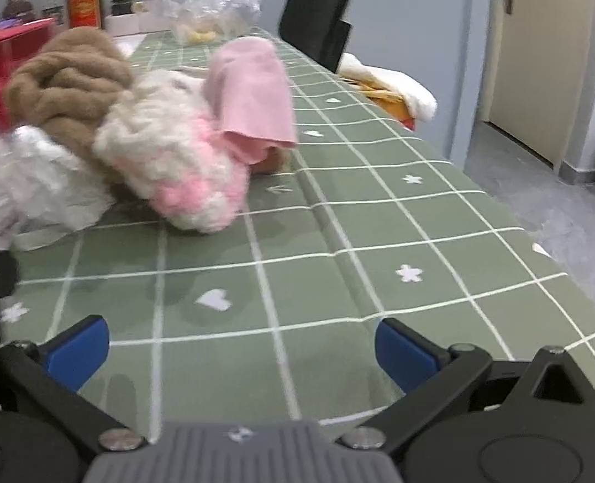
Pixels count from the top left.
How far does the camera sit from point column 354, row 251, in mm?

216 mm.

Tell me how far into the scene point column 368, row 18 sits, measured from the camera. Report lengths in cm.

118 cm.

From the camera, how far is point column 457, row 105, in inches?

57 in.

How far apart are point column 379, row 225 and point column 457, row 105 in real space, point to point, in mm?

1436 mm.

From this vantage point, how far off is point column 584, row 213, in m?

1.76 m.

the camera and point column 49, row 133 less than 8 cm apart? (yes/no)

No.

